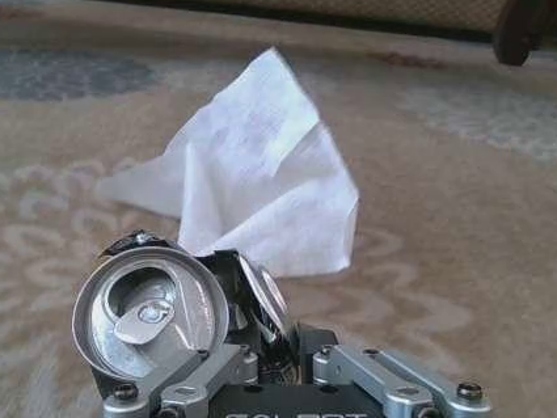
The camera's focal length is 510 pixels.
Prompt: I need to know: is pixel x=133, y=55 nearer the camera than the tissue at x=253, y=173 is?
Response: no

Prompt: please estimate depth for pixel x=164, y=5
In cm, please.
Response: 184.0 cm

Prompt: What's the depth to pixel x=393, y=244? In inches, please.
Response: 16.5 in

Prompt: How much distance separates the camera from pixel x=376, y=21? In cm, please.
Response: 187.8 cm

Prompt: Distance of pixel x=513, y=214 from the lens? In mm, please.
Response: 507 mm

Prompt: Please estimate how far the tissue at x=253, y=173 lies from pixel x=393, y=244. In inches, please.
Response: 5.3 in

